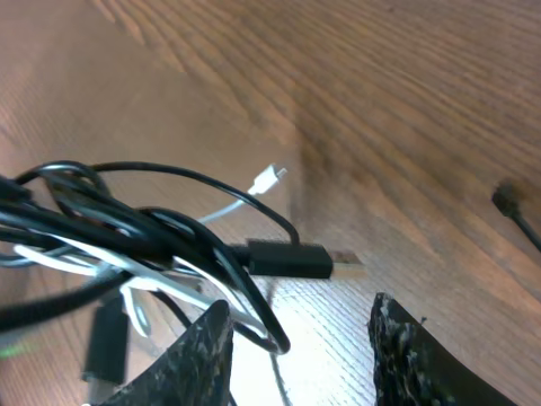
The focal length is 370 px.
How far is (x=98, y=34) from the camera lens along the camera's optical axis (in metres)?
0.417

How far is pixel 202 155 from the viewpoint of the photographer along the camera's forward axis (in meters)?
0.321

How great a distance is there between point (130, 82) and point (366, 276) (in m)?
0.302

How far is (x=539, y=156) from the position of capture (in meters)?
0.209

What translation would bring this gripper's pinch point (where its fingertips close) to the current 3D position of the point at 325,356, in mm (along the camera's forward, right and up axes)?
(149, 32, -69)

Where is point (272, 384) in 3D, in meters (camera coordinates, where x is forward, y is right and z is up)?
(0.257, 0.002, -0.127)

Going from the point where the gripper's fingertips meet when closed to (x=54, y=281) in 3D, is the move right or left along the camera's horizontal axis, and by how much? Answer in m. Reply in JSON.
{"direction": "left", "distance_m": 0.220}

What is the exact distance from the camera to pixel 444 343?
0.214 meters

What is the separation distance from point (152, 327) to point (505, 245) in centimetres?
27.1

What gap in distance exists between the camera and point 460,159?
0.747ft

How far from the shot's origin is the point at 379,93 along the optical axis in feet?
0.854

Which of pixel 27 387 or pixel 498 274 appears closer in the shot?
pixel 498 274

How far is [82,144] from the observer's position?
1.293ft

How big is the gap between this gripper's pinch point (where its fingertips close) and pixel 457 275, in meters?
0.164

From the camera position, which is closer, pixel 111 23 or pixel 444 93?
pixel 444 93

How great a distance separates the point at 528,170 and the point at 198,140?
0.816 ft

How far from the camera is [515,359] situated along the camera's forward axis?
197 mm

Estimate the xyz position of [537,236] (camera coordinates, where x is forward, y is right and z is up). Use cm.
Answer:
(20.2, 15.5, -1.9)

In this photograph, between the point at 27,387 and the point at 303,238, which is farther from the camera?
the point at 27,387

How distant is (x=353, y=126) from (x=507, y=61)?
0.107 metres

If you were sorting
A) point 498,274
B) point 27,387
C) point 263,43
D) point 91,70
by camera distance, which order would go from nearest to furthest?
point 498,274
point 263,43
point 27,387
point 91,70

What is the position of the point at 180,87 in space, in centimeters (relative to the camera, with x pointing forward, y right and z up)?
(34.7, -8.3, 10.8)

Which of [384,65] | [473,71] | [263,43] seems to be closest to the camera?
[473,71]

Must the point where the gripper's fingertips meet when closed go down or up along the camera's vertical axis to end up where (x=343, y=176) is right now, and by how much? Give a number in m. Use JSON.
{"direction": "up", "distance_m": 0.053}

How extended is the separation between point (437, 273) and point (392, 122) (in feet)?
0.349

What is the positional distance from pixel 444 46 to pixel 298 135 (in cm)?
12.0

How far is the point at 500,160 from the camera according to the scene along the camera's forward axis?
21.7cm
